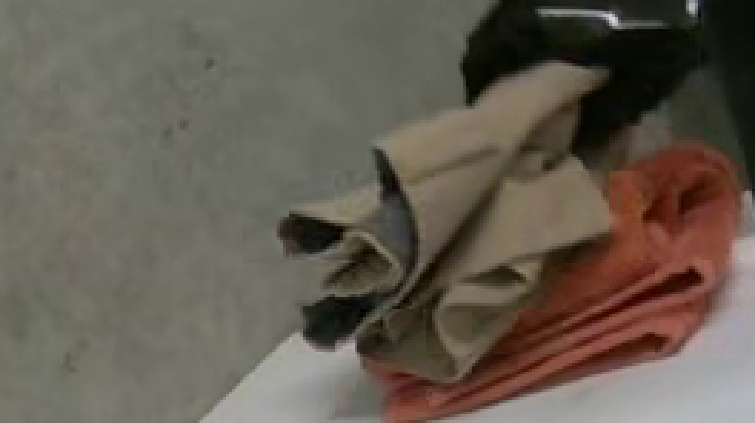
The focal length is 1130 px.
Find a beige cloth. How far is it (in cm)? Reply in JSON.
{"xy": [444, 250], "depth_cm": 60.5}
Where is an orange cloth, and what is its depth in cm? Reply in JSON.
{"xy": [633, 292], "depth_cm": 58.5}
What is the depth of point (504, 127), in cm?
58.6
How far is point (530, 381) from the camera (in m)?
0.619
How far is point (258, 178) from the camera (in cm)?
102.8
